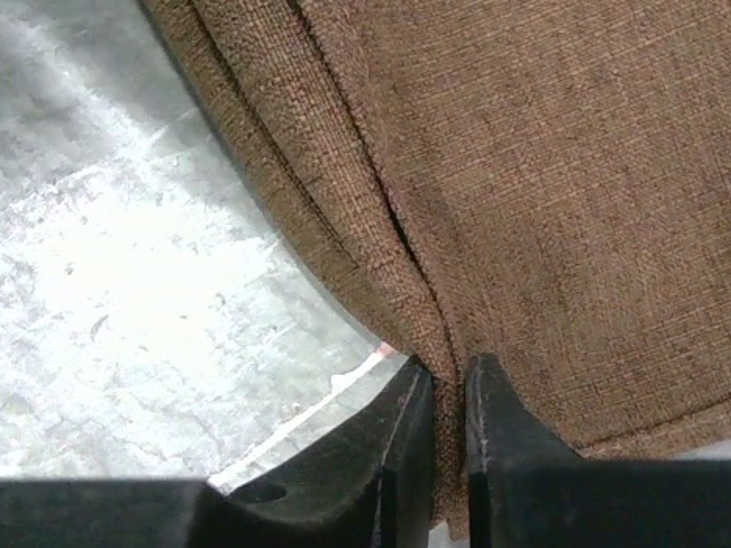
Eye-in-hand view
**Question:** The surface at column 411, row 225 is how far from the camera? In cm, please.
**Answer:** Depth: 14.0 centimetres.

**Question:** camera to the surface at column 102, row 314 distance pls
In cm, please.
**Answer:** It's 15.9 centimetres away.

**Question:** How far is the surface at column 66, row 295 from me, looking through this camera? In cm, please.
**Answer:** Looks like 16.0 centimetres.

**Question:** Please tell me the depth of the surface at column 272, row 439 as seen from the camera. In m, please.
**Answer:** 0.158 metres, roughly.

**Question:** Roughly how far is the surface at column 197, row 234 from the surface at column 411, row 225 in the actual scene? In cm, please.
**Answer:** They're about 4.8 centimetres apart.

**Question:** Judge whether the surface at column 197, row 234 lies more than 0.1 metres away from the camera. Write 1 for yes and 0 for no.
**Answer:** 1

